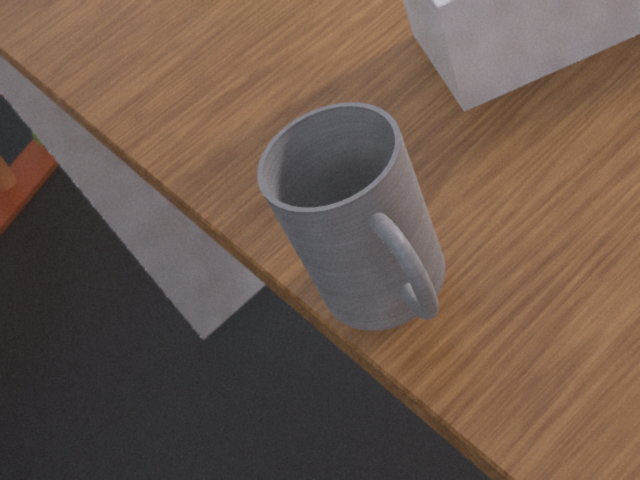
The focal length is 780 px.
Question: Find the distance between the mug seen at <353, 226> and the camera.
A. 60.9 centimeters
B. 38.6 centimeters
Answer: B

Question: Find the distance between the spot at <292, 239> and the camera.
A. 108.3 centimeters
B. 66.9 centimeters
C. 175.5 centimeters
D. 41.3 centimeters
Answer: D

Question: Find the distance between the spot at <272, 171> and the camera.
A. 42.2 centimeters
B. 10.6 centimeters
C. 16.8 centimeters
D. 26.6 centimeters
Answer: A

